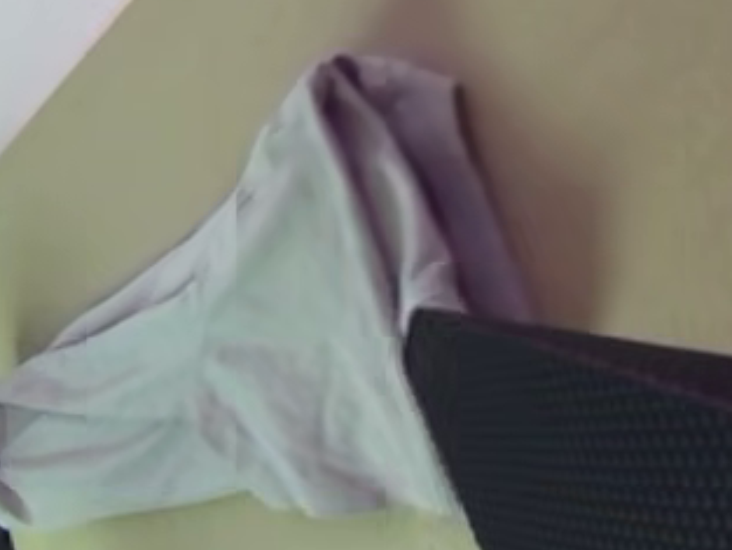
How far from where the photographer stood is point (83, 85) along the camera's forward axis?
0.59 m

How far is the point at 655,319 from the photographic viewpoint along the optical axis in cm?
27.7

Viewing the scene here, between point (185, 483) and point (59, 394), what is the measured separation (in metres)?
0.17

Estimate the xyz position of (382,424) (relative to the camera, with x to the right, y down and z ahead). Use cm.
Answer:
(0.9, 6.9, 37.0)

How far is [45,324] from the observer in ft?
2.32

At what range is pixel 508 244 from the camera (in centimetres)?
32.3

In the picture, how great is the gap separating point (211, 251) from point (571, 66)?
23.8 centimetres

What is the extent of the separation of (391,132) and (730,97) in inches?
5.54

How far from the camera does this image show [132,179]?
1.800 feet

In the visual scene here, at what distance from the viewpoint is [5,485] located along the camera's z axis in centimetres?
71.1

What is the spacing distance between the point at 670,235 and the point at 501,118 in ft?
0.28

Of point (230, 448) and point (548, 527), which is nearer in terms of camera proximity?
point (548, 527)

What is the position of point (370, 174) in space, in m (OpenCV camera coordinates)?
(0.002, -0.041, 0.329)

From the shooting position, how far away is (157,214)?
52.5 centimetres

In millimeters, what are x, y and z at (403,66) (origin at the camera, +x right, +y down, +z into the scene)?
(17, -86, 333)

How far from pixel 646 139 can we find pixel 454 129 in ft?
0.28

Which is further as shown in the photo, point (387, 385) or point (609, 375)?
point (387, 385)

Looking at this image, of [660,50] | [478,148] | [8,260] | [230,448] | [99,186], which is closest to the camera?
[660,50]

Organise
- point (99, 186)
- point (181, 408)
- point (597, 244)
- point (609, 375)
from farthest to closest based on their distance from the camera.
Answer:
point (99, 186) → point (181, 408) → point (597, 244) → point (609, 375)

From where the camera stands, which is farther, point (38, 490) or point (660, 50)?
point (38, 490)

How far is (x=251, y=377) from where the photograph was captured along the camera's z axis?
16.60 inches

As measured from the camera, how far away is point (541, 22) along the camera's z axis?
29.4cm
